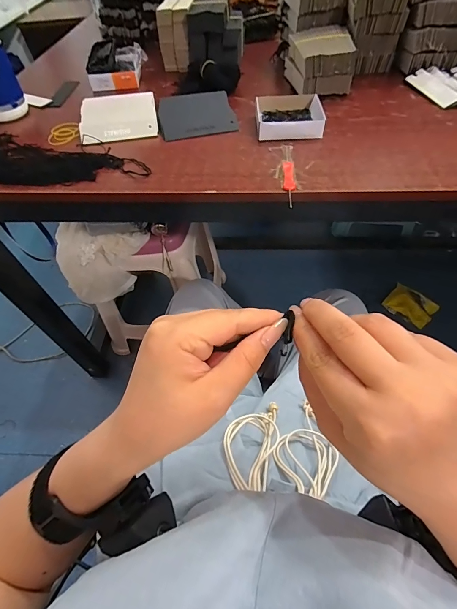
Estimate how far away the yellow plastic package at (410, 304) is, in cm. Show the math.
Edge pixels: (389, 293), (430, 321)
True size ≈ 17.9 cm
Apparent size = sqrt((430 - 389)^2 + (321 - 293)^2) = 50 px
Focal length ≈ 320 px
Depth = focal length * true size / apparent size = 320 * 17.9 / 50 = 114.6 cm
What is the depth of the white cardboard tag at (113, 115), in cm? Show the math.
Edge pixels: (79, 122), (156, 114)
True size ≈ 13.8 cm
Apparent size = sqrt((156 - 79)^2 + (122 - 114)^2) = 77 px
Depth = focal length * true size / apparent size = 320 * 13.8 / 77 = 57.4 cm
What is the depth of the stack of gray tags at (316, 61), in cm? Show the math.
Edge pixels: (284, 60), (355, 60)
True size ≈ 13.6 cm
Apparent size = 355 - 284 = 71 px
Depth = focal length * true size / apparent size = 320 * 13.6 / 71 = 61.3 cm
